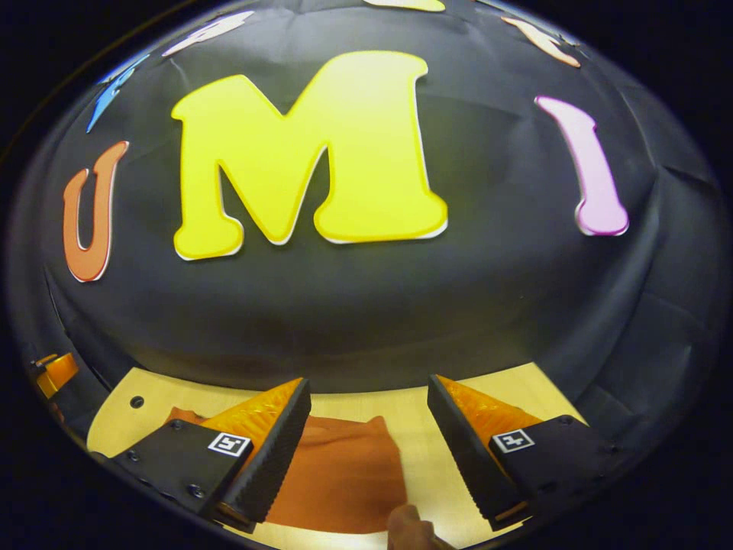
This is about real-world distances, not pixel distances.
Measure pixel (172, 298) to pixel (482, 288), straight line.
Somewhere around 46.8 centimetres.
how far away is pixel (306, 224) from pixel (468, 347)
Around 33.2 centimetres, point to point.
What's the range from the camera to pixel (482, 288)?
Roughly 31.0 centimetres from the viewpoint.
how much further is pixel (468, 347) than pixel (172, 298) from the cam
Something like 7.5 centimetres.
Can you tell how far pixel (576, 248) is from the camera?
That's 29.9 centimetres.
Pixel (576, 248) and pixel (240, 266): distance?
51.8 centimetres
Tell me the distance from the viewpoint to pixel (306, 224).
Roughly 26.9 centimetres.
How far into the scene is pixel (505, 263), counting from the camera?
29.5 centimetres.
